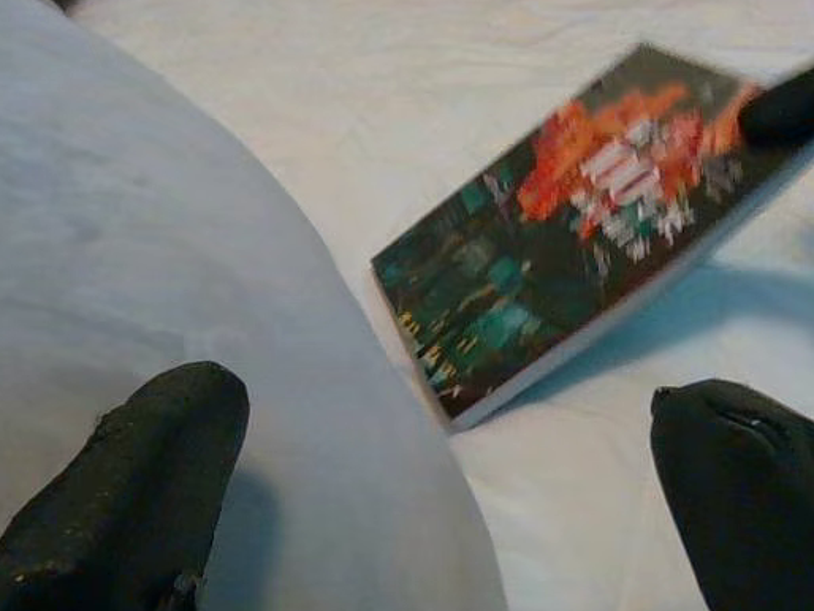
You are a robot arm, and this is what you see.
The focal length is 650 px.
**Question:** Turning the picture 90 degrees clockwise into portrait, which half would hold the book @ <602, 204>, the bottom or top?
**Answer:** bottom

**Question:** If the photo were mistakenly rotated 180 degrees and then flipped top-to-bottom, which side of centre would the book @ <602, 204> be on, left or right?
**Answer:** left

